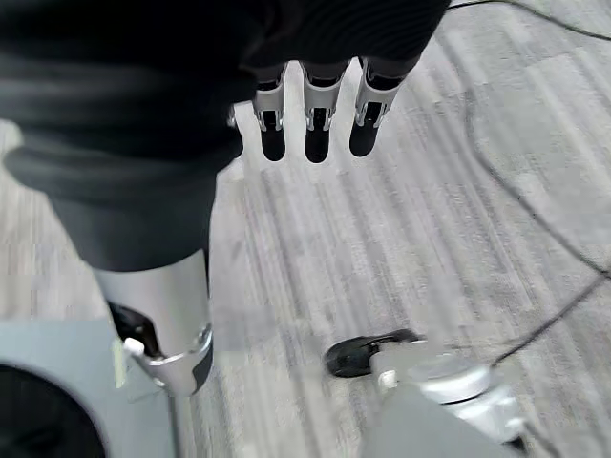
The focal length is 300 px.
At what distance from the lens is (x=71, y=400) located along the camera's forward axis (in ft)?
1.526

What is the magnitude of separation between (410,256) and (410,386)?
33.6 cm

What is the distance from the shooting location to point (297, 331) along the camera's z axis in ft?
2.043

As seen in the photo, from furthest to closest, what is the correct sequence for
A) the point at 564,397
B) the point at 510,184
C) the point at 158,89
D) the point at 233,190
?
the point at 233,190
the point at 510,184
the point at 564,397
the point at 158,89

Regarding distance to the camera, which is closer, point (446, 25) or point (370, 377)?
point (370, 377)

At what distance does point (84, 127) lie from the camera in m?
0.046

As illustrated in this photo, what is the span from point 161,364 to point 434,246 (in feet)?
1.910

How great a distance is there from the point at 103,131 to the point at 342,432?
642 mm

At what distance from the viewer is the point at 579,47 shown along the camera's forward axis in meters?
0.615

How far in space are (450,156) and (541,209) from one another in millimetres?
196

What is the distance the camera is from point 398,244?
616mm

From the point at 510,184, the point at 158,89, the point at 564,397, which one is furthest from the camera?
the point at 510,184

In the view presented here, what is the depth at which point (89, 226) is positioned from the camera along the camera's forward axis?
58mm

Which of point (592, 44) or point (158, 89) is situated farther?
point (592, 44)

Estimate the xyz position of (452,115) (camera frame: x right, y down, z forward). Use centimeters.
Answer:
(35.2, -27.7, 65.6)

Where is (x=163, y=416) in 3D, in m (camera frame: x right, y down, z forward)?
(-0.260, 0.355, 0.618)

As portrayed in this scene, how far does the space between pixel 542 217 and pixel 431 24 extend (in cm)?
67.3

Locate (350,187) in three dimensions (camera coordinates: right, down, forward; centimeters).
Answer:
(13.3, -12.4, 66.6)

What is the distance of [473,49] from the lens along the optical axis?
2.210ft

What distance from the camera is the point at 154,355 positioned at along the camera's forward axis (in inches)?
4.99

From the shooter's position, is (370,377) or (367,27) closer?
(367,27)

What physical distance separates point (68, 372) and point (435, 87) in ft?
2.936

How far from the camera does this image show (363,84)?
0.119m
